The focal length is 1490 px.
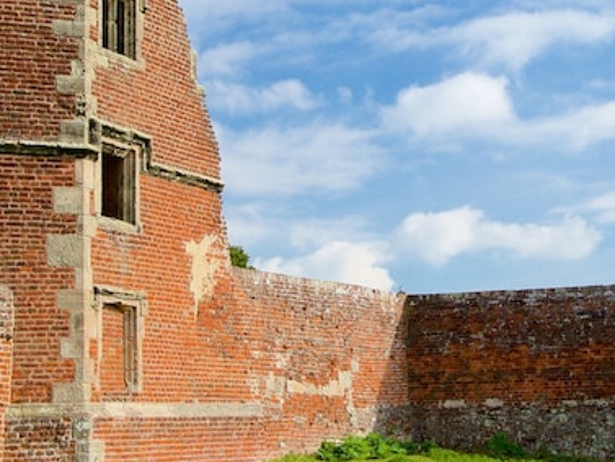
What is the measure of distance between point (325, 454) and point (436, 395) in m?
3.76

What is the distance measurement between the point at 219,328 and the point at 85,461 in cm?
389

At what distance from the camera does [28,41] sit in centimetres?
2084

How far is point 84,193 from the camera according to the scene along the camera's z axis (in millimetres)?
20555

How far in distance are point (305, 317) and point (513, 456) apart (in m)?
4.62

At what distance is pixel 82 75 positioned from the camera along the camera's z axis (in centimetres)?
2092

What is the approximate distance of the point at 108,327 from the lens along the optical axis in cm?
2114

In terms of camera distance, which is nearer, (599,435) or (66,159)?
(66,159)

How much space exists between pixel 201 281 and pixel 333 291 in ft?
15.0

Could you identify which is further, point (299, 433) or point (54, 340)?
point (299, 433)

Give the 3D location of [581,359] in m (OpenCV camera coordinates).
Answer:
(4.99, 2.36, 26.94)

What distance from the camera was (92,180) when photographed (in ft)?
68.0

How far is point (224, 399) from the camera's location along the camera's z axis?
23.1m

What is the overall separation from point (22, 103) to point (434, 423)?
1128 centimetres

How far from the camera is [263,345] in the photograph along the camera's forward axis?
24.8 m

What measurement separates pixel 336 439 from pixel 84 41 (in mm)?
9114

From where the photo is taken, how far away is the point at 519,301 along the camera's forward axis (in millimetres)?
27647

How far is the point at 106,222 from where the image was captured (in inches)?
831

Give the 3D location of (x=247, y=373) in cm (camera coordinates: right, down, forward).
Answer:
(-95, 227, 2404)

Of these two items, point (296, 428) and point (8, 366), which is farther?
point (296, 428)

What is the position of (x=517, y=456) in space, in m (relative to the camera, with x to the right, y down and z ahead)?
(3.82, 4.10, 26.96)
